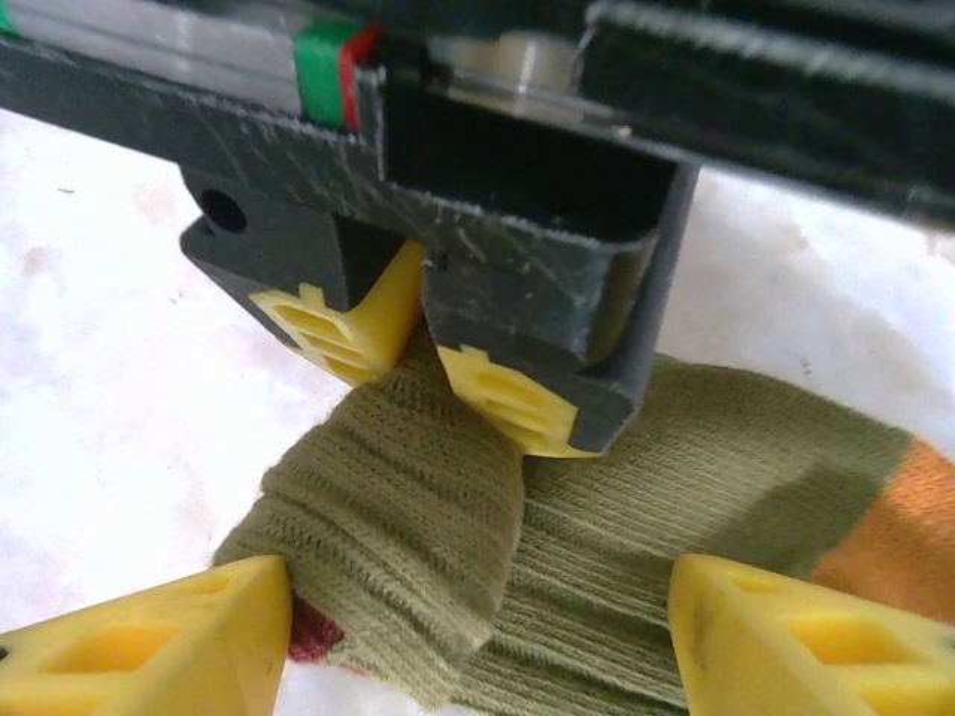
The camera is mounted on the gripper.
Query: Measure the gap from the fingertips to the olive-green sock at pixel (627,491). Report lengths in cm.
Result: 4.6 cm
